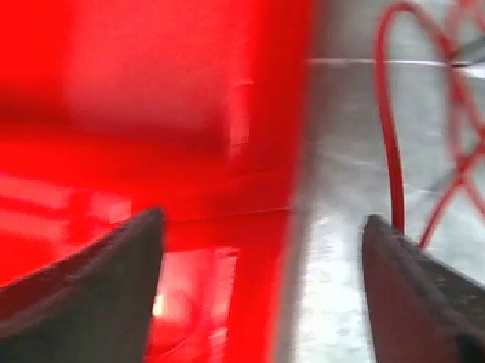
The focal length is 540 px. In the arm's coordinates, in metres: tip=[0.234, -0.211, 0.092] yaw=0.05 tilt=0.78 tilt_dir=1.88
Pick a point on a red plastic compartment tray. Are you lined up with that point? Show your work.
Red plastic compartment tray: pixel (79, 3)
Going straight down, the gripper lands at: (320, 178)
Gap right in the picture: about -0.108 m
Gap up in the picture: about 0.075 m
Picture right, in the arm's axes = (cos(yaw), sin(yaw)) = (cos(0.05), sin(0.05)) = (0.999, 0.050)
Picture up, in the arm's axes = (-sin(yaw), cos(yaw)) = (-0.050, 0.999)
Move = gap right * picture right + gap up * picture up = -0.108 * (0.999, 0.050) + 0.075 * (-0.050, 0.999) = (-0.112, 0.070) m
Goal = tip + move = (0.234, -0.211) + (-0.112, 0.070) = (0.122, -0.141) m
Length of the move = sqrt((-0.112)^2 + 0.070^2) = 0.132 m
Lined up (within 0.02 m)? 0.132 >= 0.02, so no
